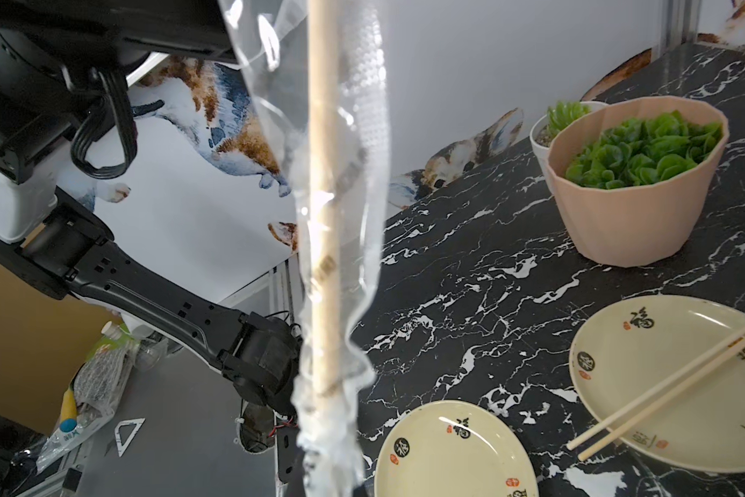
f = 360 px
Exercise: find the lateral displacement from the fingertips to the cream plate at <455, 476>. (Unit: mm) 120 right
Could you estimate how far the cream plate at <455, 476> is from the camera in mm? 352
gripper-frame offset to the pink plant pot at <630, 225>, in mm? 283 right, 34 down and 262 forward
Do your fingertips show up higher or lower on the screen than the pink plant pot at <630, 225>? lower
